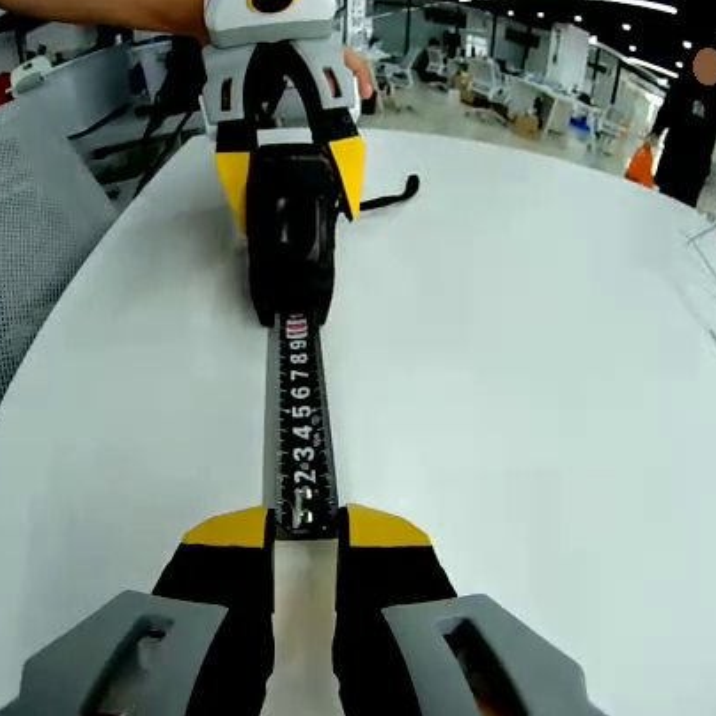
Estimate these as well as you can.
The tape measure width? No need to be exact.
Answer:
Roughly 2cm
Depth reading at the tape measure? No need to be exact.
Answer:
Roughly 14cm
